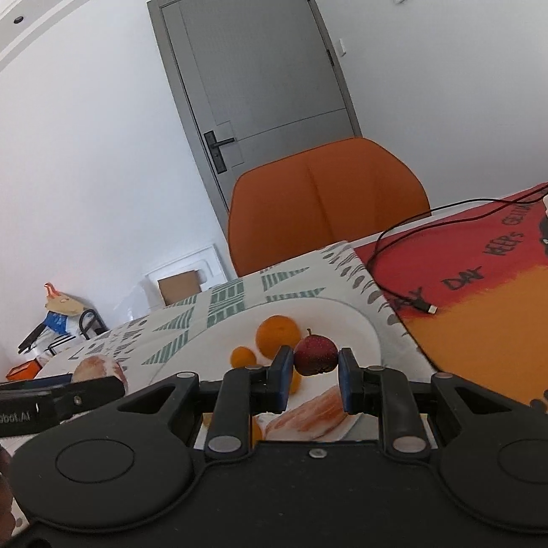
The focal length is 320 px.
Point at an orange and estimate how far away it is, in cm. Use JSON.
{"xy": [277, 331], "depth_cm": 26.5}
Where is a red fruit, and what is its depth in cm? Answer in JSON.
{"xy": [314, 353], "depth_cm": 12.7}
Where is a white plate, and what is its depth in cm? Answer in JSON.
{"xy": [335, 320], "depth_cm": 26.5}
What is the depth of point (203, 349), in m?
0.289
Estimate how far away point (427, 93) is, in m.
0.856
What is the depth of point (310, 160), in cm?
74.9
